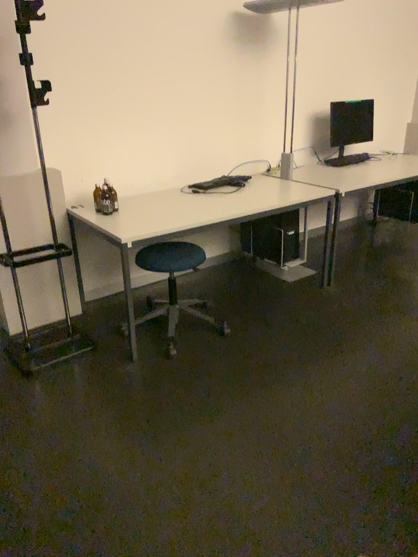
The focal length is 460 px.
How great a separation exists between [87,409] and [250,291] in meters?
1.54

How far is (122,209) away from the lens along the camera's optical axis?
2.78 meters

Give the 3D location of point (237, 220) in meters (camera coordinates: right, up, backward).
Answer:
(0.17, 0.31, -2.71)

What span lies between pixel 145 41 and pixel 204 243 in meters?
1.55

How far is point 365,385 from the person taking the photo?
2.33 m

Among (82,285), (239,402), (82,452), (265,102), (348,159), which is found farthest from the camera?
(348,159)

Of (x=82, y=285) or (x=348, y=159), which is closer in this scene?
(x=82, y=285)

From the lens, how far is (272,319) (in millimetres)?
2979

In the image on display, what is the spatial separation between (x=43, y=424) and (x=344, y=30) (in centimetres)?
385

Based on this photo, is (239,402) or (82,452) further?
(239,402)

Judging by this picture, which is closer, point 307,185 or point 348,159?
point 307,185

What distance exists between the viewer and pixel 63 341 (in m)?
2.76

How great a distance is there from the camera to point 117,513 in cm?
167

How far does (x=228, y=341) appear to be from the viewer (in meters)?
2.76

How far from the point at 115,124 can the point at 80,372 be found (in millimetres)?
1620

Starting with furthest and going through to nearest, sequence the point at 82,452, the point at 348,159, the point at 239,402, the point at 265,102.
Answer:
1. the point at 348,159
2. the point at 265,102
3. the point at 239,402
4. the point at 82,452

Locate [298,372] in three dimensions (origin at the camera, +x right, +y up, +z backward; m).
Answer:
(0.48, -0.53, -2.45)

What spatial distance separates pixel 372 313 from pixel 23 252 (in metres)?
2.22

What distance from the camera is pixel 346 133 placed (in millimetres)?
3990

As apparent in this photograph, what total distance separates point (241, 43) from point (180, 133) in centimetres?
81

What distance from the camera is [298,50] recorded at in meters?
3.81

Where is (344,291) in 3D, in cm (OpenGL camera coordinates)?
(97, -14, -332)

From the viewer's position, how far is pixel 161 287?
3316 mm
